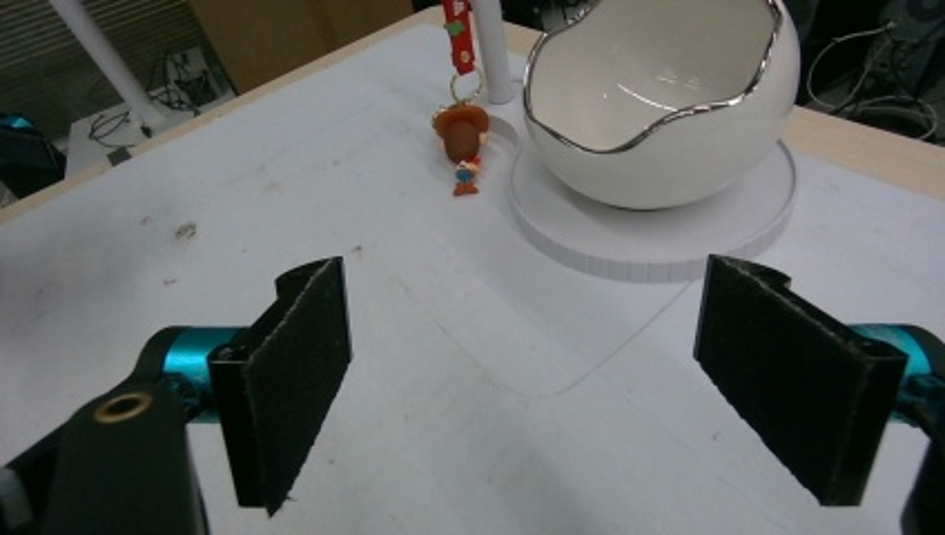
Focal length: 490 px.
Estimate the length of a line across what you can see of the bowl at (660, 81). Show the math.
True size ≈ 12.6 cm
Opposite edges: (524, 104), (792, 104)
Apparent size = 792 - 524 = 268 px
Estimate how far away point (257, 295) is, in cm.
30.5
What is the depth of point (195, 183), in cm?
42.2
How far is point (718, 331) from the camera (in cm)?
9.6
